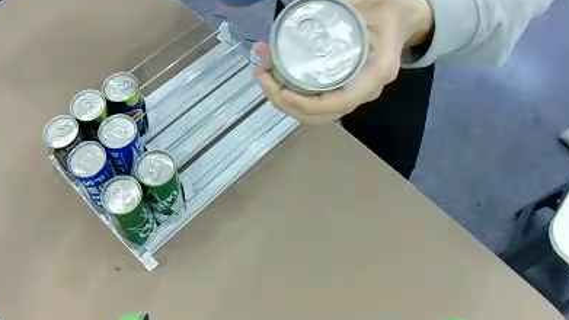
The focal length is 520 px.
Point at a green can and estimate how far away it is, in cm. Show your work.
Location: (320, 45)
Endpoints: (270, 48), (367, 41)
Size in pixels = √((367 − 270)² + (48 − 41)²) = 97 px
Real size ≈ 6.9 cm
Distance from the camera = focal length × real size / size in pixels = 520 × 6.9 / 97 = 37.0 cm
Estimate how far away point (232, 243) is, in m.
0.75
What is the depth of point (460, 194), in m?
1.81
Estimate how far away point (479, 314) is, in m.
0.72
